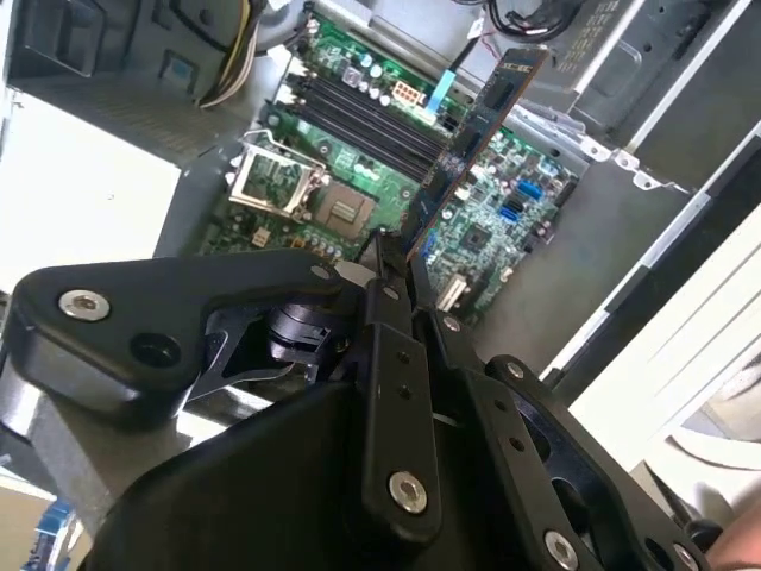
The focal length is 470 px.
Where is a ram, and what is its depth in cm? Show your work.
Pixel: (482, 125)
Edges: (403, 233), (530, 49)
Apparent size = sqrt((530 - 403)^2 + (233 - 49)^2) = 224 px
Actual size ≈ 6.8 cm
Depth = focal length * actual size / apparent size = 470 * 6.8 / 224 = 14.3 cm
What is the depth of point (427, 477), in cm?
6.7
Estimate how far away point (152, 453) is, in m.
0.065
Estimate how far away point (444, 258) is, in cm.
41.2
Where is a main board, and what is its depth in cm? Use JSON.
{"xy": [345, 204], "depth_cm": 38.8}
